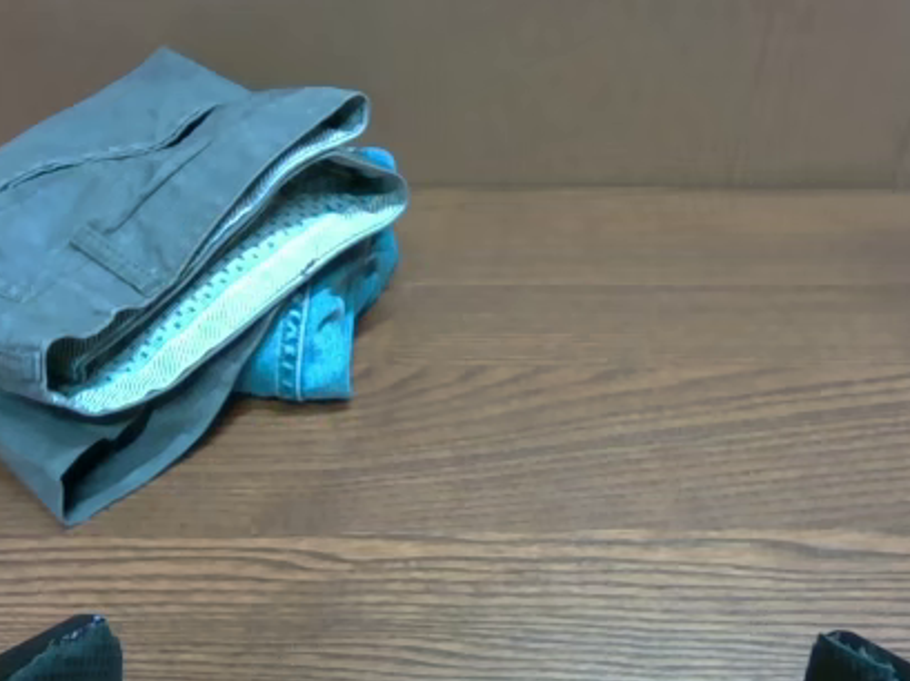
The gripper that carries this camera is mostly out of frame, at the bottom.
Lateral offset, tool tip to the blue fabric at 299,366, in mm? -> 85 left
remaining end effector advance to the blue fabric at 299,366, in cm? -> 26.3
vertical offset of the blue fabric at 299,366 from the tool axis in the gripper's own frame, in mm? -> 71 down
